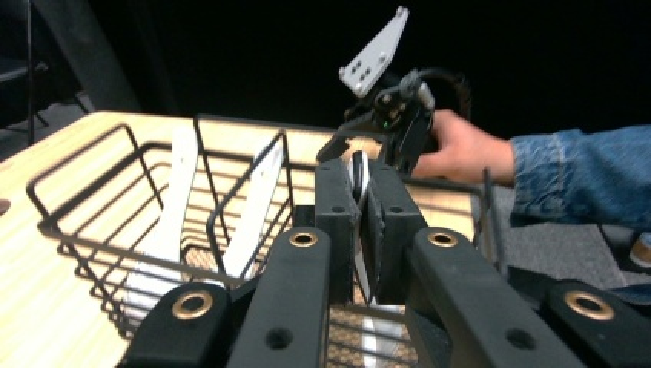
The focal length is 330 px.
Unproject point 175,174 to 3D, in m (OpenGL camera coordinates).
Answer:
(-0.091, 0.006, -0.201)

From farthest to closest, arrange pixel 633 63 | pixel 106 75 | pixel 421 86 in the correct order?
pixel 106 75 > pixel 633 63 > pixel 421 86

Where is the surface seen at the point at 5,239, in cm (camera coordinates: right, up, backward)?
(-31.7, -5.5, -32.8)

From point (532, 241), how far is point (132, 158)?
4.033 ft

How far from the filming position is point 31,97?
153.4 cm

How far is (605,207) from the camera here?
1.052ft

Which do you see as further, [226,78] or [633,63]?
[226,78]

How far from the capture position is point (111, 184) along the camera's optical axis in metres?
0.394

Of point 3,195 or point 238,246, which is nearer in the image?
point 238,246

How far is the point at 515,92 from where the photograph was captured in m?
0.869

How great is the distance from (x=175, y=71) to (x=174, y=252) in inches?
49.71

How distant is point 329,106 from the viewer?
105.4 cm

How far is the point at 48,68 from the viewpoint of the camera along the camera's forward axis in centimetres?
156.2

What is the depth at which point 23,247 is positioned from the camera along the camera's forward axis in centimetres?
31.9

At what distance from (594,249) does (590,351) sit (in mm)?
1318

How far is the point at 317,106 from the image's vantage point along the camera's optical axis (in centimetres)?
107.4

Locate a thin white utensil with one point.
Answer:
(360,175)

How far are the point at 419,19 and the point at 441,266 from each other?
0.917 meters
